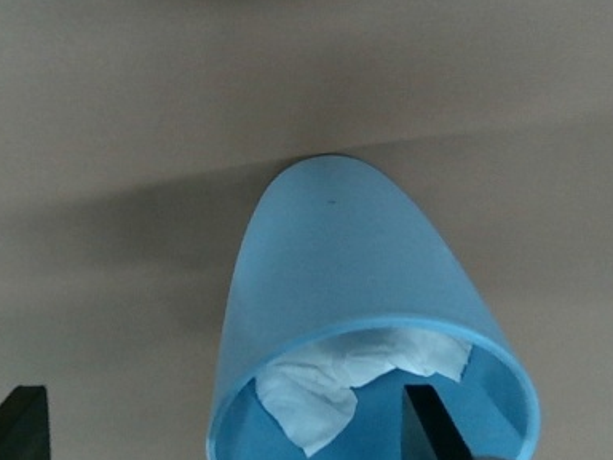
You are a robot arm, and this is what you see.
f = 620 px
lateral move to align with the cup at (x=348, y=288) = 0.03 meters right
